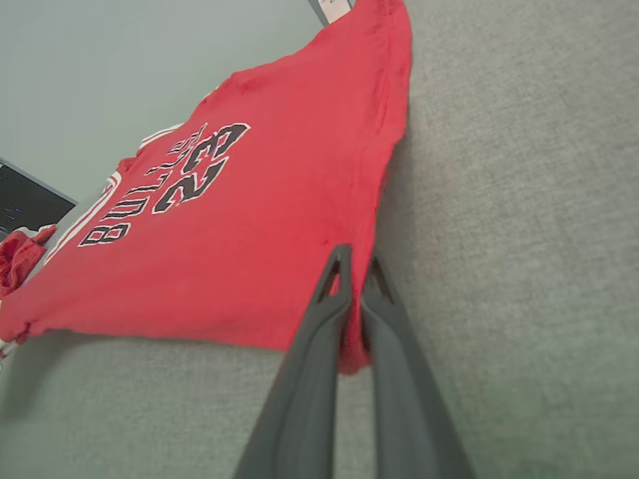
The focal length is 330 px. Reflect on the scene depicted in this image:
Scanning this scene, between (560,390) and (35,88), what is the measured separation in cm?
107.9

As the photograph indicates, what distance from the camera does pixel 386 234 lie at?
13.9 centimetres

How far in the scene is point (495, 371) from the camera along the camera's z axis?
0.09m

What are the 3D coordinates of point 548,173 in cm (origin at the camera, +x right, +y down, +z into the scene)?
(8.5, -2.5, 11.0)

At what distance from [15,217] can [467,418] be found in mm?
2537

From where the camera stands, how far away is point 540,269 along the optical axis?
98 millimetres

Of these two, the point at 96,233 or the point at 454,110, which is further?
the point at 96,233

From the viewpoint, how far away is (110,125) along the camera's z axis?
33.61 inches

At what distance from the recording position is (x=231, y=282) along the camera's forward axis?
16.3 cm

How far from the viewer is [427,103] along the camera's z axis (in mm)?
165

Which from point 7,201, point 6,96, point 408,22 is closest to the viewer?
point 408,22

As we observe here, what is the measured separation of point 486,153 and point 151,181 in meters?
0.29

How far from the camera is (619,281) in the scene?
0.08m

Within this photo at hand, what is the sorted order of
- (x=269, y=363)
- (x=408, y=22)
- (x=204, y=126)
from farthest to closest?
(x=204, y=126), (x=408, y=22), (x=269, y=363)

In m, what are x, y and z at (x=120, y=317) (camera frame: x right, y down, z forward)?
(-0.113, 0.045, 0.198)

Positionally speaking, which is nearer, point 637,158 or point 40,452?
point 637,158

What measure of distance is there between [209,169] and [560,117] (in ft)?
0.72

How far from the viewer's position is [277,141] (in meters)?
0.21

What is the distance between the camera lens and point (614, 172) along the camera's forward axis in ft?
0.32

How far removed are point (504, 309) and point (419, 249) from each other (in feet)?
0.13

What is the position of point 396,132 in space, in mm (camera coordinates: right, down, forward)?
(37, -52, 155)
